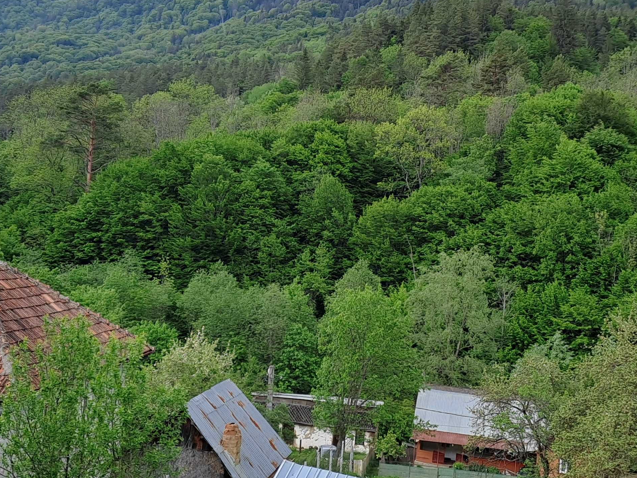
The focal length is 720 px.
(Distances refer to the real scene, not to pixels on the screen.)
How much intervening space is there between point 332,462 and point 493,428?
14.2m

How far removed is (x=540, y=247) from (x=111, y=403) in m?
49.0

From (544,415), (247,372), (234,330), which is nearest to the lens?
(544,415)

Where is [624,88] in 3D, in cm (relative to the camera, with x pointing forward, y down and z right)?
(7949, -1675, 3401)

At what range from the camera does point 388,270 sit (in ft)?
201

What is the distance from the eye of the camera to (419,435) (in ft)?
147

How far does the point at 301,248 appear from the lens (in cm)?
6470

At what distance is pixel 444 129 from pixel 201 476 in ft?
187

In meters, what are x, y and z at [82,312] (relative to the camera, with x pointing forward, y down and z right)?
(18.96, 1.94, -6.22)

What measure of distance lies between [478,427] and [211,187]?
33.3m

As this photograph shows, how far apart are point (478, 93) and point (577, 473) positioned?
187 feet

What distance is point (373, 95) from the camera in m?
76.3

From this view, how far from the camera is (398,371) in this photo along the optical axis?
34005 millimetres

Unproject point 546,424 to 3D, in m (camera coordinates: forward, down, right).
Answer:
(36.12, 9.34, 11.52)

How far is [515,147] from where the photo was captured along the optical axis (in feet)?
213

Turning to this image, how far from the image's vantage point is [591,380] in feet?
99.3

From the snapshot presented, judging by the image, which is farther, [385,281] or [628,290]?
[385,281]

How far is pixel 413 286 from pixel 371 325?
79.1 feet

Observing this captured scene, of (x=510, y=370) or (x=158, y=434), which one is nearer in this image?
(x=158, y=434)

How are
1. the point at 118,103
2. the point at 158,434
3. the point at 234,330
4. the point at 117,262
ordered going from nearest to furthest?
the point at 158,434 < the point at 234,330 < the point at 117,262 < the point at 118,103

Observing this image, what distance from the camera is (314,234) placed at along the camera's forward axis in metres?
65.1

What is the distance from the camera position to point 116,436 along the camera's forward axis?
11077mm

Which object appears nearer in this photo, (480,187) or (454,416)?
(454,416)
